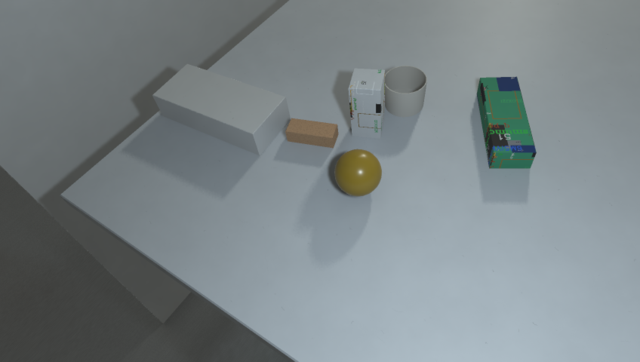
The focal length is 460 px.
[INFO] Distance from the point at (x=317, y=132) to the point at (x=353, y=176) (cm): 13.3
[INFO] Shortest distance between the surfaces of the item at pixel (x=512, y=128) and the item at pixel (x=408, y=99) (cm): 8.6
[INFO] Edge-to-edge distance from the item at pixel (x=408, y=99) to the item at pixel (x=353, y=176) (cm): 12.2
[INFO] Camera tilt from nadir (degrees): 38
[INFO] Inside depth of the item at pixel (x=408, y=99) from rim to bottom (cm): 4.5
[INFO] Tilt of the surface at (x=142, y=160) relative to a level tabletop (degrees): 0
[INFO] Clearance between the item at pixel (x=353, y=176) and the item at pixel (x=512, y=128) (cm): 15.8
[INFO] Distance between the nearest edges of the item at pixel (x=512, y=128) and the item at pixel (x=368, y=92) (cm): 15.1
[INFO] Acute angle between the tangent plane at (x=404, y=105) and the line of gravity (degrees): 2
